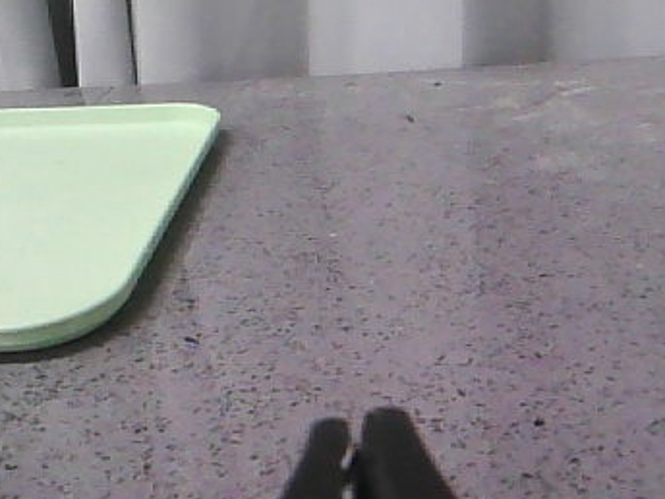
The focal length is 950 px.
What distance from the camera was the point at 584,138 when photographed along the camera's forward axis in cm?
49.8

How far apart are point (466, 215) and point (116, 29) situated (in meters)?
0.347

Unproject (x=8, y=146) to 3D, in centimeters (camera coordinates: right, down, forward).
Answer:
(-18.2, -5.8, 54.1)

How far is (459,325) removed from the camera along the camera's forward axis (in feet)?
1.078

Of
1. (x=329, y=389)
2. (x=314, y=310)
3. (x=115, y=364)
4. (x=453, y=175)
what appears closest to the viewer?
(x=329, y=389)

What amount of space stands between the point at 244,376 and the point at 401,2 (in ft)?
1.317

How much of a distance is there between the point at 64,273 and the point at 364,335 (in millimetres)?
133

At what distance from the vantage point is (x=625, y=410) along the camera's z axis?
0.278 meters

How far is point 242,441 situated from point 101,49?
0.454 m

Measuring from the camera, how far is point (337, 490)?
0.306 feet

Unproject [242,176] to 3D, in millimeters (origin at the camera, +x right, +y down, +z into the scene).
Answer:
(-45, -37, 479)

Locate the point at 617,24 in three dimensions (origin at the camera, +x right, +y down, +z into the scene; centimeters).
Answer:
(19.5, -15.4, 64.5)

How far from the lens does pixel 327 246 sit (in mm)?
396

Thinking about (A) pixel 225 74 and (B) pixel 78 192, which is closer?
(B) pixel 78 192

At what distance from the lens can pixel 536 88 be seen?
0.593 m

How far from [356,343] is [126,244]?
131mm

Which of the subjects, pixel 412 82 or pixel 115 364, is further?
pixel 412 82

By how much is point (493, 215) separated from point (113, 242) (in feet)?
0.541

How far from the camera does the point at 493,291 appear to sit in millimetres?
350

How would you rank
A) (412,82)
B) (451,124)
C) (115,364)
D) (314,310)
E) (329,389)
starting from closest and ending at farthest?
(329,389)
(115,364)
(314,310)
(451,124)
(412,82)

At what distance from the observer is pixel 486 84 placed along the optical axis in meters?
0.606

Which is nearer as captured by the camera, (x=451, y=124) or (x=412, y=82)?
(x=451, y=124)

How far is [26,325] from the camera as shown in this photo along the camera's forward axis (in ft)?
1.059
